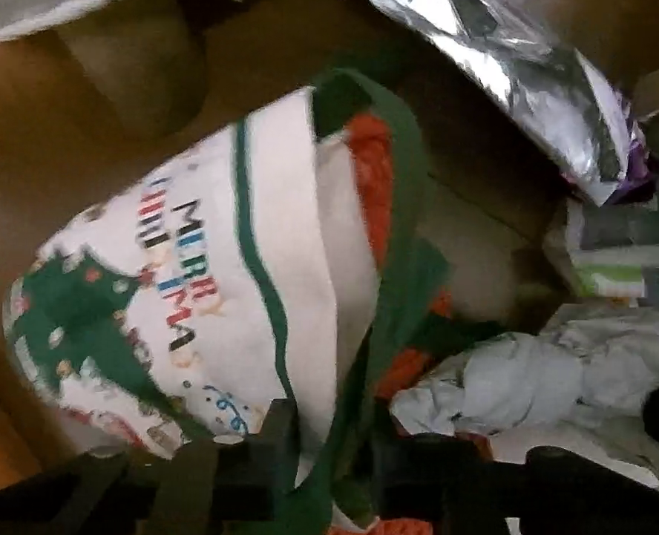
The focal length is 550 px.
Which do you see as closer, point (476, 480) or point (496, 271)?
point (476, 480)

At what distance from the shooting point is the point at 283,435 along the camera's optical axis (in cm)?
11.3

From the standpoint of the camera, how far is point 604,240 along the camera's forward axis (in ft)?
0.778

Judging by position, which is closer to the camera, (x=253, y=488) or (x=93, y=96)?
(x=253, y=488)

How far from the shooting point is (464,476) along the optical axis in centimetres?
9.0

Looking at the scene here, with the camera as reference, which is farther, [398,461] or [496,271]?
[496,271]

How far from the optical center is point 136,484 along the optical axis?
0.281 feet

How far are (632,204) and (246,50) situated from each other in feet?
0.644

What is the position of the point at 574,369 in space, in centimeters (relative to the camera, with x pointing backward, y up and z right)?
(-22.8, -4.5, 10.9)

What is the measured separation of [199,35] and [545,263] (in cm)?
20.1

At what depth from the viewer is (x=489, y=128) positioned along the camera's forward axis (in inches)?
9.91

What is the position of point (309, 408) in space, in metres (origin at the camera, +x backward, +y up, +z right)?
(-0.129, -0.033, -0.005)

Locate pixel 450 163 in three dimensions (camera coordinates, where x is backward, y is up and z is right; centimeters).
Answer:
(-25.0, 4.8, 5.5)

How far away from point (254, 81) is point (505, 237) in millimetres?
138

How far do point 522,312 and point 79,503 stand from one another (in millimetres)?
229

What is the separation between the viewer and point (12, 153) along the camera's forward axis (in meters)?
0.255

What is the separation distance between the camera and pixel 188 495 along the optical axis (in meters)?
0.079

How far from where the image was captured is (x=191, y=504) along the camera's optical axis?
0.250 feet

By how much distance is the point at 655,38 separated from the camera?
0.827 ft

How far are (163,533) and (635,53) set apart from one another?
30.5cm

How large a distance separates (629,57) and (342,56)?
0.156 m
